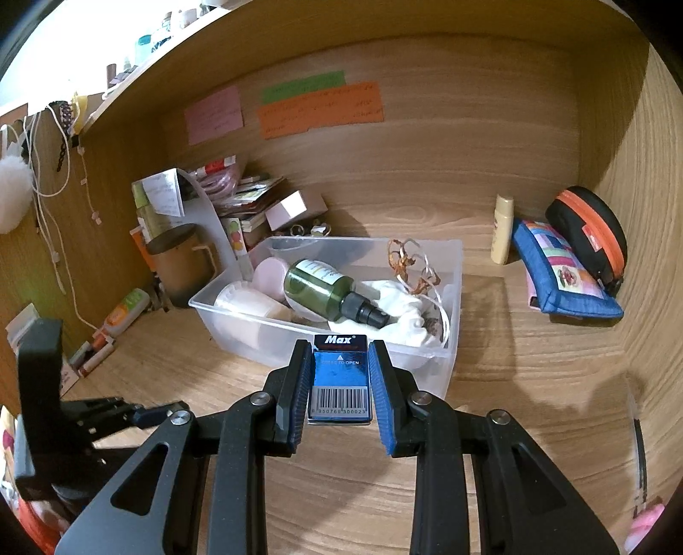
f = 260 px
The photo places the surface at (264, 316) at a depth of 243 millimetres.
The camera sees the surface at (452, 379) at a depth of 208 millimetres.
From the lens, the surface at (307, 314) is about 265 millimetres away.
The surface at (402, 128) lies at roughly 324 millimetres from the camera.
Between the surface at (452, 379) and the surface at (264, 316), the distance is 183 millimetres.
